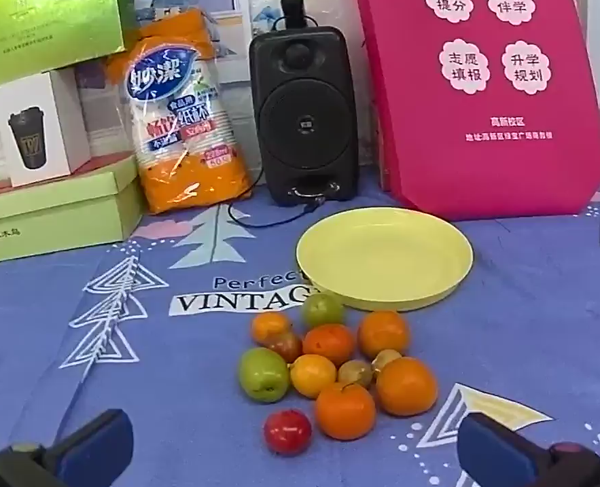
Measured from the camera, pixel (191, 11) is 26.3 inches away.
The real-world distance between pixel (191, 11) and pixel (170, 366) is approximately 20.0 inches.
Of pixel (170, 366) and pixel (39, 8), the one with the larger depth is pixel (39, 8).
